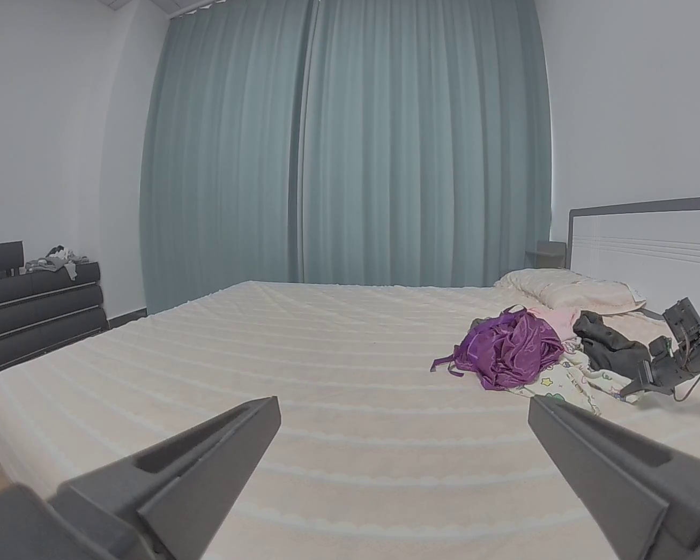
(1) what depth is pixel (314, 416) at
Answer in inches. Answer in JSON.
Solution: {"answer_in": 18.0}
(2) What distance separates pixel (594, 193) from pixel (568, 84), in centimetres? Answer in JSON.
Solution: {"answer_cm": 75.6}
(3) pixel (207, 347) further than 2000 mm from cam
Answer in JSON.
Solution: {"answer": false}
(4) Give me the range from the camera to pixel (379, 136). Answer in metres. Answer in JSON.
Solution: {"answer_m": 1.685}
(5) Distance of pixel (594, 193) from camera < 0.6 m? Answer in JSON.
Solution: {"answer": false}
